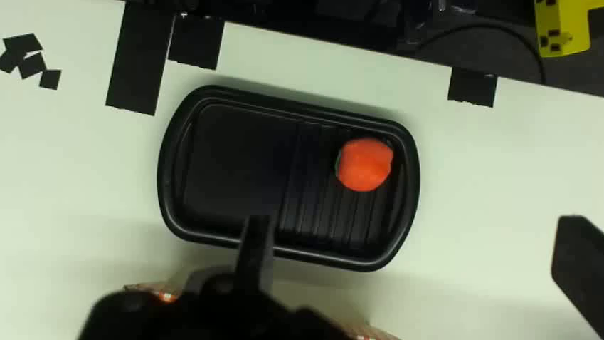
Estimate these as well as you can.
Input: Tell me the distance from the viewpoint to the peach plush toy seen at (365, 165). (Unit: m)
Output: 0.487 m.
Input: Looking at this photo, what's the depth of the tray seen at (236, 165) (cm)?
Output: 53.9 cm.
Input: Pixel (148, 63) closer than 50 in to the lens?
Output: Yes.
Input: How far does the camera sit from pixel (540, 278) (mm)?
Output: 559 mm.
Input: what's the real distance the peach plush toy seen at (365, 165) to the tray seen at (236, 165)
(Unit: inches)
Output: 5.4 in.
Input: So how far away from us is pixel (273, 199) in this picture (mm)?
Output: 543 mm.
